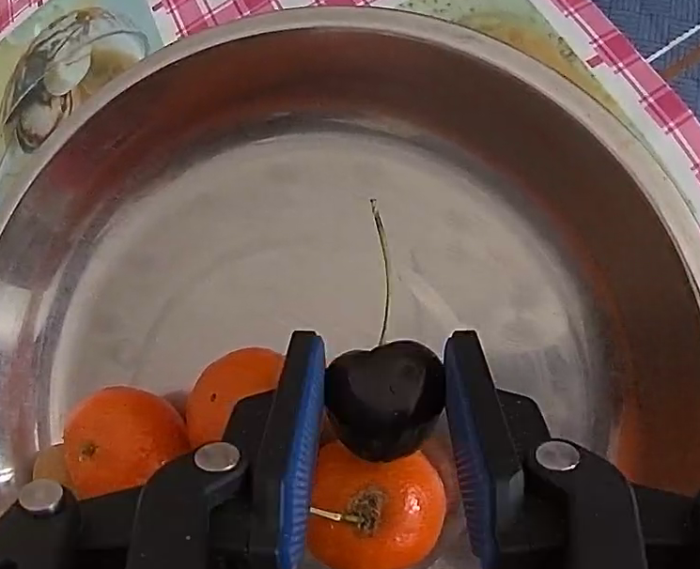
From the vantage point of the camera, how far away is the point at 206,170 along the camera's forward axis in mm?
186

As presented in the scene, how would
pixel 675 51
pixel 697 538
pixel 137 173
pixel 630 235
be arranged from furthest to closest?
pixel 137 173, pixel 675 51, pixel 630 235, pixel 697 538

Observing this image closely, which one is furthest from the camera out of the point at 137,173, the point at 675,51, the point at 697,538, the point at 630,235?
the point at 137,173

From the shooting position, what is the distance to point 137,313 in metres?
0.187

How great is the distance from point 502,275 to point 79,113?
0.471ft

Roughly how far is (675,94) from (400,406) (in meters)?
0.128

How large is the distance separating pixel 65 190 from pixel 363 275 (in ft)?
0.346

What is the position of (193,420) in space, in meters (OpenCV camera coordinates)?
(-0.042, 0.037, 0.147)

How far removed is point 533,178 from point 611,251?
0.097ft

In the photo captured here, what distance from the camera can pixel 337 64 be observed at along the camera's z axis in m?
0.160

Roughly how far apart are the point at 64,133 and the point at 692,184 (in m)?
0.199

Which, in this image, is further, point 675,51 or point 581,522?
point 675,51

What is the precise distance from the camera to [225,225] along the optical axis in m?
0.184

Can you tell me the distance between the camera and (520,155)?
14.7 centimetres

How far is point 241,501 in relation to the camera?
0.081m

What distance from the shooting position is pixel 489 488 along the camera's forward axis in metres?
0.079

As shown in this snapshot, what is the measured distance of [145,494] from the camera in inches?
2.97

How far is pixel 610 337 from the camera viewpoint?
0.140 meters

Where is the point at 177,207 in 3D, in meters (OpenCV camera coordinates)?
(-0.059, -0.025, 0.188)

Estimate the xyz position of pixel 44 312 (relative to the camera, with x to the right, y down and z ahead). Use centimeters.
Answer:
(-11.0, 1.3, 18.8)

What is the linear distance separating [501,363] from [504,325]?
11 millimetres

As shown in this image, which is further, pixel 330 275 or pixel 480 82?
pixel 330 275

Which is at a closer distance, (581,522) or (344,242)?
(581,522)
